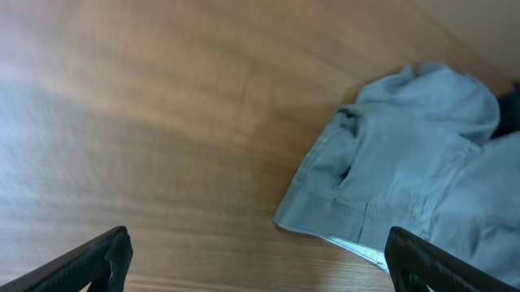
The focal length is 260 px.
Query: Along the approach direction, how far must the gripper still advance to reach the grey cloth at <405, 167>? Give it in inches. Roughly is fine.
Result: 9
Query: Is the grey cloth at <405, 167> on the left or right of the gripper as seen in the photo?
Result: right
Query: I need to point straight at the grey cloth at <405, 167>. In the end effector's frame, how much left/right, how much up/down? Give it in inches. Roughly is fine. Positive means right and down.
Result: [7, 4]
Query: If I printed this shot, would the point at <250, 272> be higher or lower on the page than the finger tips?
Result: lower
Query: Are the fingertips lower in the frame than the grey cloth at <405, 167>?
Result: yes
